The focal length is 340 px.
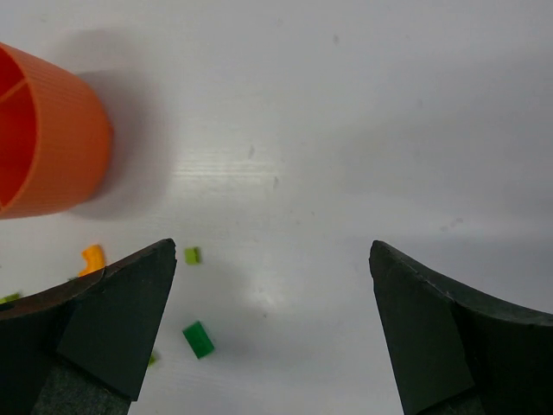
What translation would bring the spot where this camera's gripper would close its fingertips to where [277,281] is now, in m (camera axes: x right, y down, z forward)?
(0.000, 0.050, 0.160)

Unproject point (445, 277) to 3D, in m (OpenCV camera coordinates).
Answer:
(0.046, 0.021, 0.097)

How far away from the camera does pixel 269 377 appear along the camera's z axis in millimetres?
316

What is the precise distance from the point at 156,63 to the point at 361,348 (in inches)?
12.90

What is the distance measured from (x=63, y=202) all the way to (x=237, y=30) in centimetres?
22.3

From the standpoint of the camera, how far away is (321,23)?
290 mm

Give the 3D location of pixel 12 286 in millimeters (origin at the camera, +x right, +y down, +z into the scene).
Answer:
(-311, 93, 386)

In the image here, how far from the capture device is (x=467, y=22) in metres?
0.263

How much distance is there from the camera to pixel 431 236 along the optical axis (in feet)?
0.907

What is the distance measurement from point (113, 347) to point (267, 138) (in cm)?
23.5

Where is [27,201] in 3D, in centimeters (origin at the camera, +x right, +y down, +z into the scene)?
(-20.4, -0.3, 26.7)

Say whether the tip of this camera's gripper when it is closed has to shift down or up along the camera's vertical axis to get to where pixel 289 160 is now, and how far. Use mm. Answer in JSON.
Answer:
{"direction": "up", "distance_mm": 59}

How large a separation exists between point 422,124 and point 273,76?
134 millimetres

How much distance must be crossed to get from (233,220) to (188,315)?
0.106 meters

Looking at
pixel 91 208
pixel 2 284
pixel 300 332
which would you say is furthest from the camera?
pixel 2 284

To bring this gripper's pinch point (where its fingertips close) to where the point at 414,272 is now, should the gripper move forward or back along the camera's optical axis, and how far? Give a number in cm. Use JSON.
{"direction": "back", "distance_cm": 4.6}

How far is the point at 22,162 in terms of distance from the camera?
0.950 feet

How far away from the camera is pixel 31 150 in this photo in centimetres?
29.1

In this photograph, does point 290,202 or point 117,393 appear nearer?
point 117,393

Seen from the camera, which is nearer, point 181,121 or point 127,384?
point 127,384

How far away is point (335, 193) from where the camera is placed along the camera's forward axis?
11.55 inches

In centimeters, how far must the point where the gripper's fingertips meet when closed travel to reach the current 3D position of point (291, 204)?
15.6

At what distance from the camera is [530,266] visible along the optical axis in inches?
10.25

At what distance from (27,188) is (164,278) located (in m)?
0.196

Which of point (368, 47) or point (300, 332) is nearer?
point (368, 47)

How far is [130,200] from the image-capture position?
0.343 m

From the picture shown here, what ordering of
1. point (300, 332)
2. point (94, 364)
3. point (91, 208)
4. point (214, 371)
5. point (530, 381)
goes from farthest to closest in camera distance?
point (91, 208), point (214, 371), point (300, 332), point (94, 364), point (530, 381)
